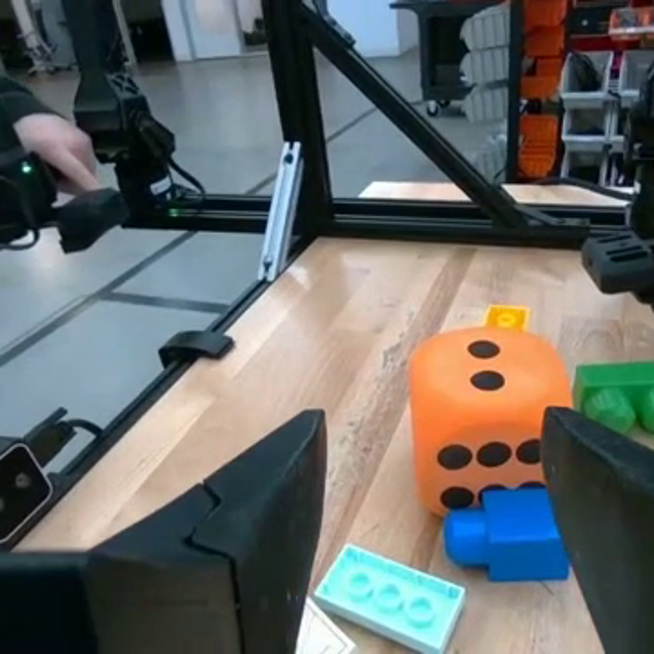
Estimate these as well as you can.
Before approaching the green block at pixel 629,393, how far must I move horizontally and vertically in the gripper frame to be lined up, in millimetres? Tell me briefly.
Go 144 millimetres right and 106 millimetres down.
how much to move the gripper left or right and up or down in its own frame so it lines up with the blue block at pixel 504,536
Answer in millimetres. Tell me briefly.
You'd move 50 millimetres right and 132 millimetres down.
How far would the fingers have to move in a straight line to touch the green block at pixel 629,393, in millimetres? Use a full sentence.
Measured from the fingertips, the green block at pixel 629,393 is 288 millimetres away.
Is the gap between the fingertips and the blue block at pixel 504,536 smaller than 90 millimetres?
no
